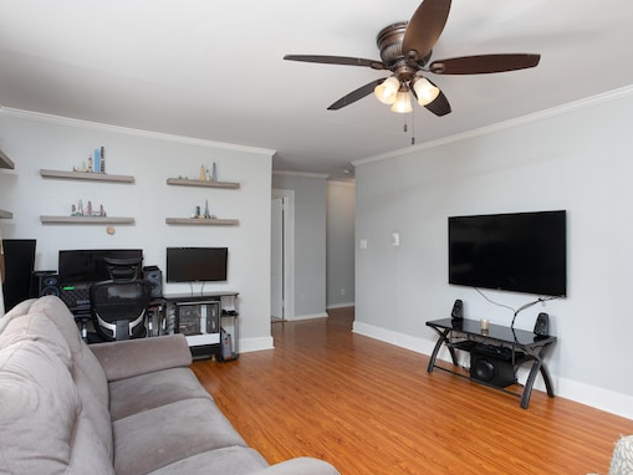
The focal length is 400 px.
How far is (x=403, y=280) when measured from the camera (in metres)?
5.17

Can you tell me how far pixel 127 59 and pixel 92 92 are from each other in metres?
0.82

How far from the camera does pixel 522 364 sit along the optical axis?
12.3 ft

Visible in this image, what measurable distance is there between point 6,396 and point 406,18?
2.28m

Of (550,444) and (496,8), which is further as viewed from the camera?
(550,444)

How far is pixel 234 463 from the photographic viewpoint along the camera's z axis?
5.02 ft

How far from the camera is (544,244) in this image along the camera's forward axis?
3.55 meters

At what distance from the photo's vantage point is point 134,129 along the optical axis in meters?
4.35

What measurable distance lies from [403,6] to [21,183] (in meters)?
3.79

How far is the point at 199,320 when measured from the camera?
4.58m

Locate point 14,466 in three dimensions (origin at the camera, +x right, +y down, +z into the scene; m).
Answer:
(-0.72, 0.55, 0.98)

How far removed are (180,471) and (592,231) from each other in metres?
3.46

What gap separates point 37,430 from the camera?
1.05 meters

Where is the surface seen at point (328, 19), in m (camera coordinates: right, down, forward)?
(0.07, -1.18, 2.14)

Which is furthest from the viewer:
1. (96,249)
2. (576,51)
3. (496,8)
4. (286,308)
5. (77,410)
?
(286,308)

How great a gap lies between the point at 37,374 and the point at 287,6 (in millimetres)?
1919

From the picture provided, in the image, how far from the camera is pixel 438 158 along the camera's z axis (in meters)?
4.70

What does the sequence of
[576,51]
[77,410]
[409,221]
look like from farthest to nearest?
[409,221] > [576,51] > [77,410]

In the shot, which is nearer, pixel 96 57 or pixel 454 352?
pixel 96 57

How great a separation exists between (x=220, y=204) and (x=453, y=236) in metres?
2.76

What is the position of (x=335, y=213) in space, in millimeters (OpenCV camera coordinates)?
(380, -488, 7998)

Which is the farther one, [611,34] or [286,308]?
[286,308]

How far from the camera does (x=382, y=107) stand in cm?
351
